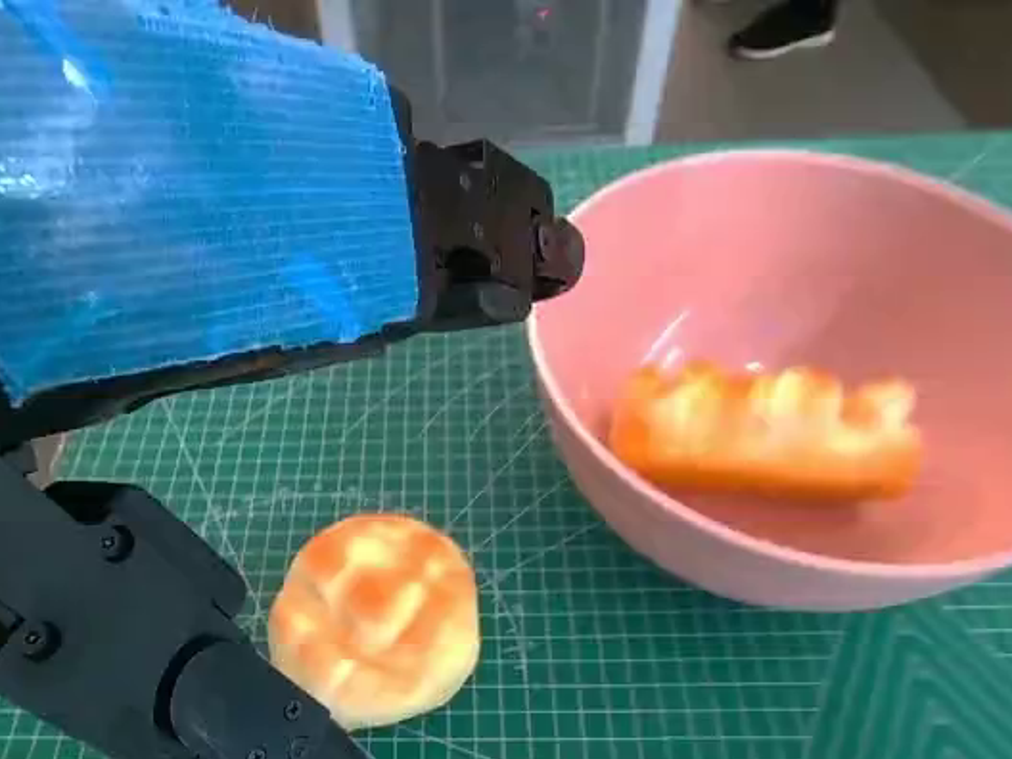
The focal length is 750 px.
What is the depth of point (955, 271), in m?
0.287
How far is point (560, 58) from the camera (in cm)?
135.8
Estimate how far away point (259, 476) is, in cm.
34.0
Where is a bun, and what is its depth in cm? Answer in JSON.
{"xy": [378, 614], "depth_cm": 25.0}
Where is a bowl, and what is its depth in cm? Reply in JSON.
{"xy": [671, 556], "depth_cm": 23.8}
